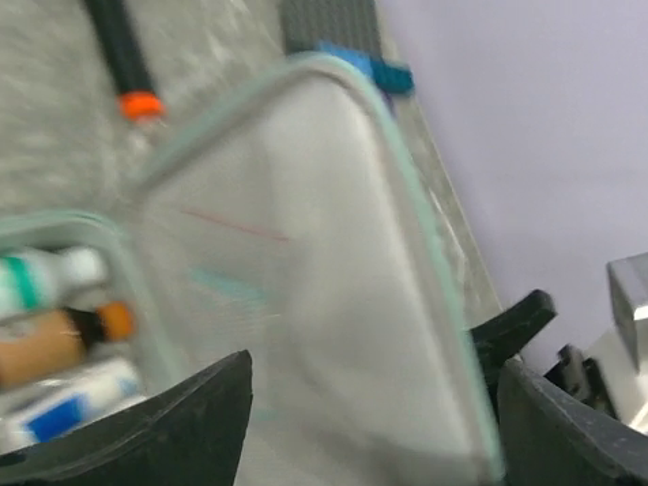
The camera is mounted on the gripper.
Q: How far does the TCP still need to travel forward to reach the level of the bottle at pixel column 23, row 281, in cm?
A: 15.5cm.
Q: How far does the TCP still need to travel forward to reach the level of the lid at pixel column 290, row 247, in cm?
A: 12.0cm.
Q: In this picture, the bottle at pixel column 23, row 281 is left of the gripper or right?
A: Left.
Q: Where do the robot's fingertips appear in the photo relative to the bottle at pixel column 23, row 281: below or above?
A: Below.
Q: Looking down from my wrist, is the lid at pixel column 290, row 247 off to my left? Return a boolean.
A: True
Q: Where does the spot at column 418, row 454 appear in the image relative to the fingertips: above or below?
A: Below.
